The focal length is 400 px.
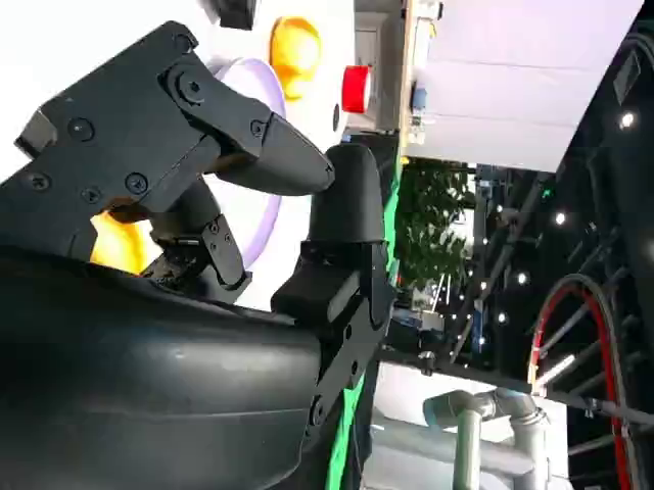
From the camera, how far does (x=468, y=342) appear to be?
5414mm

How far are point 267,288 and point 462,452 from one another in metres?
1.106

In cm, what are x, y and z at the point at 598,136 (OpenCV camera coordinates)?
(260.0, -108.6, 380.9)

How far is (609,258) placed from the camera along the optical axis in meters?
3.630

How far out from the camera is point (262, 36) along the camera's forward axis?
1.355ft

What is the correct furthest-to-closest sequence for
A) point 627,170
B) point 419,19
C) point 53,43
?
point 627,170 > point 419,19 > point 53,43

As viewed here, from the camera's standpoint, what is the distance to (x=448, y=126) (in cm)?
238.4

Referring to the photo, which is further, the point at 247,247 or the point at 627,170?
the point at 627,170

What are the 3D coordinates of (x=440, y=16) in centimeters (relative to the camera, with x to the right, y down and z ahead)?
(51.4, -105.6, 180.0)

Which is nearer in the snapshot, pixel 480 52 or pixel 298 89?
pixel 298 89

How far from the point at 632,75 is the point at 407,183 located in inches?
80.71

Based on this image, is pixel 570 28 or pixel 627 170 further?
pixel 627 170

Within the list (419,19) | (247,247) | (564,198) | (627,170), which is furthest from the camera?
(564,198)

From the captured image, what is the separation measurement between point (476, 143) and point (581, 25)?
2.524ft

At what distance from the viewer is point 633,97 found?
3.341 meters

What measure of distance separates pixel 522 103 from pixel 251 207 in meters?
2.225

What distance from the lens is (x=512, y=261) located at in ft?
16.139

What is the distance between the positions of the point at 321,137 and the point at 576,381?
484.7cm

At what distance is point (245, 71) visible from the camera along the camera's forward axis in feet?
1.191

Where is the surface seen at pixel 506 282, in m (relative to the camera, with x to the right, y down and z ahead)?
(2.246, 0.420, 5.019)

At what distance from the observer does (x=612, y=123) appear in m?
3.592

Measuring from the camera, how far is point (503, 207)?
187.28 inches

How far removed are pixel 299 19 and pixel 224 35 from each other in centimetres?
13.4
